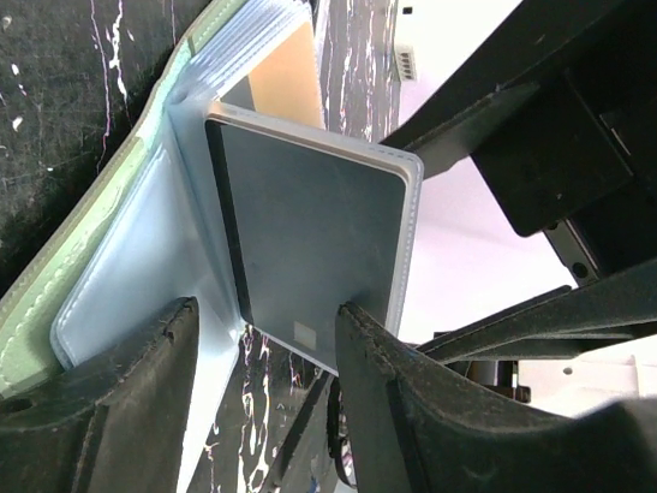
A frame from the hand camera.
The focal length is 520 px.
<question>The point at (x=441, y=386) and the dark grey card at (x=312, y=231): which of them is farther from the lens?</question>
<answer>the dark grey card at (x=312, y=231)</answer>
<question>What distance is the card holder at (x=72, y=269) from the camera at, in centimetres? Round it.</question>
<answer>around 9 cm</answer>
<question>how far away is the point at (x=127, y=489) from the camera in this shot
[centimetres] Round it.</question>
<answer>around 8 cm</answer>
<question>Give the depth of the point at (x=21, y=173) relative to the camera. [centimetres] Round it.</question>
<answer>around 9 cm</answer>
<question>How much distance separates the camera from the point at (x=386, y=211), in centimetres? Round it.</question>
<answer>around 12 cm</answer>
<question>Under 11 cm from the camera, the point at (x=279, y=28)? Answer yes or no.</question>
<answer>no</answer>
